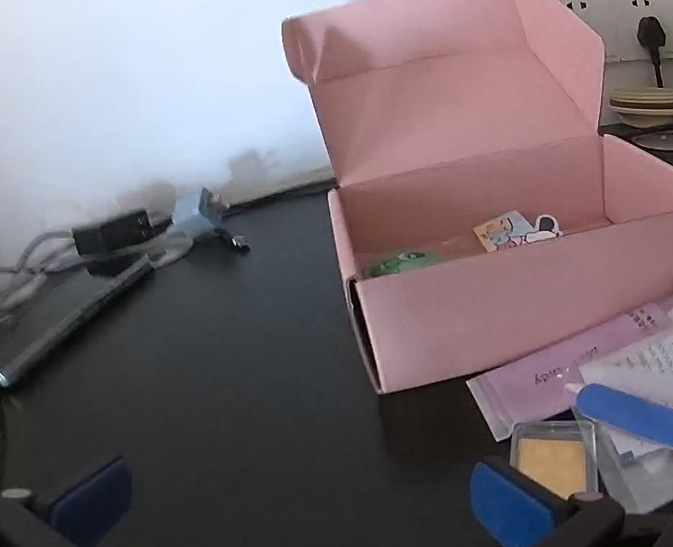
<question>Which object has the greater depth, point <470, 124> or point <384, 45>?</question>
<answer>point <384, 45></answer>
<question>Need the closer of point <304, 359> and point <177, 503> to the camera.</question>
<answer>point <177, 503></answer>
<question>how far away is point <81, 446> from the camera in this shot</question>
<answer>approx. 24.1 cm</answer>
